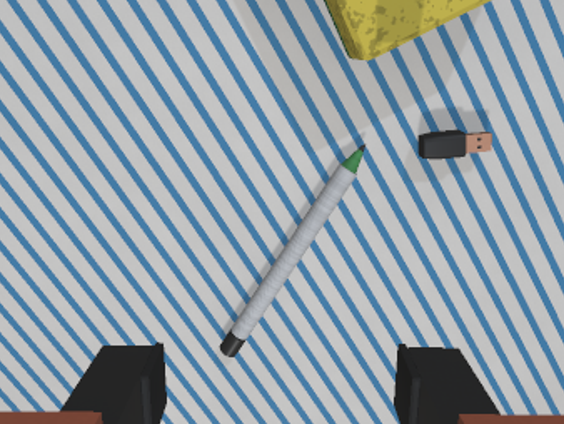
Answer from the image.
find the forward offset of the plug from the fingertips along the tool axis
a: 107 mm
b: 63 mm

a

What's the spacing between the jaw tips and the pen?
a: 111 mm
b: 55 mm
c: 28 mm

a

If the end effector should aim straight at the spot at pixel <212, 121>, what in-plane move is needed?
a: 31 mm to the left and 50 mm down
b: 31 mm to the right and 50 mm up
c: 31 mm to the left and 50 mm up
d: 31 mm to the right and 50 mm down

c

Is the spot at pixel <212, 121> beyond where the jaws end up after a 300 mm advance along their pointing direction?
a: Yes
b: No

b

